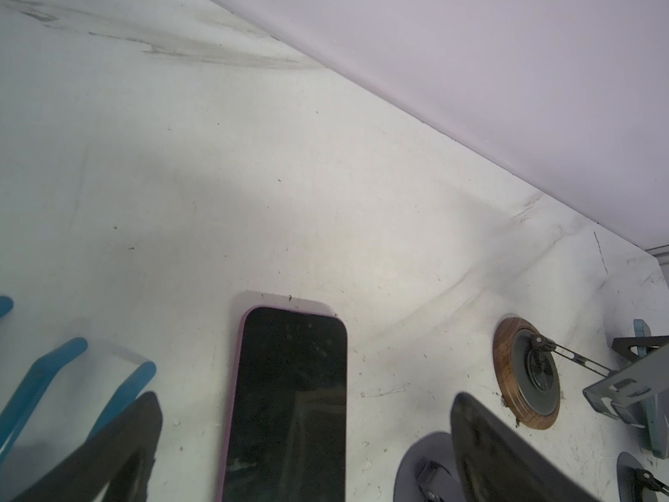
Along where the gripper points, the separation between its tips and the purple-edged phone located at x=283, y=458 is 2.7cm.
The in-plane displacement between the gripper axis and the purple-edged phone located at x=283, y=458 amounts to 1.4cm to the left and 7.7cm down.
